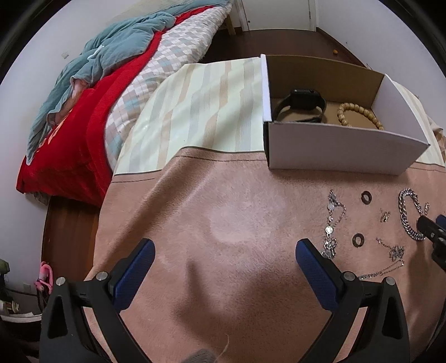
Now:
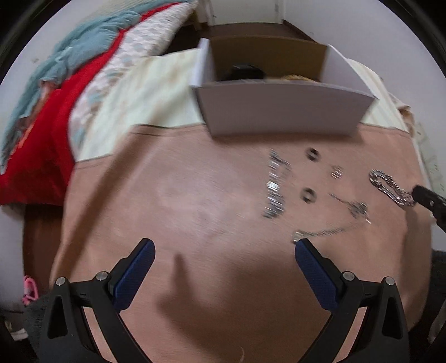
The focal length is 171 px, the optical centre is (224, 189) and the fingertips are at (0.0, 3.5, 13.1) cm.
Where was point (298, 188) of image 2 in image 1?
[349, 232]
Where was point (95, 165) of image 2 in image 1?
[136, 181]
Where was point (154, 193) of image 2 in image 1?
[206, 225]
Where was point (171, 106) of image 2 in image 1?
[225, 128]
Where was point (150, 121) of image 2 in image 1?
[202, 143]
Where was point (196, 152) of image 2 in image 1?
[253, 185]
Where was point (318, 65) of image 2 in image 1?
[373, 94]
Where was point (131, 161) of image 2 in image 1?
[180, 187]
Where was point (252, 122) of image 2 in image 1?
[315, 160]
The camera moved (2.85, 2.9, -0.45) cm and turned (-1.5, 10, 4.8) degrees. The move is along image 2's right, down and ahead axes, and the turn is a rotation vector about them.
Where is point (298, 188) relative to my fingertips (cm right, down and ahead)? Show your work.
In image 1: (349, 232)
Lens distortion: too large to triangulate
Depth ~ 15.1 cm
Right of the camera ~ 7.0 cm
Down from the camera ~ 0.0 cm
From the fingertips = (right, down, depth) - fingertips = (7.0, 0.0, 15.1) - (0.0, 3.5, 13.1) = (7.0, -3.5, 2.0) cm
Between the fingers? no
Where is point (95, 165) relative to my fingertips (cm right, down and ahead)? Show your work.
In image 1: (136, 181)
Lens distortion: too large to triangulate
Depth ~ 18.6 cm
Right of the camera ~ -17.9 cm
Down from the camera ~ -3.3 cm
From the fingertips = (right, down, depth) - fingertips = (-17.9, -3.3, 18.6) - (0.0, 3.5, 13.1) = (-17.9, -6.8, 5.5) cm
Between the fingers? no
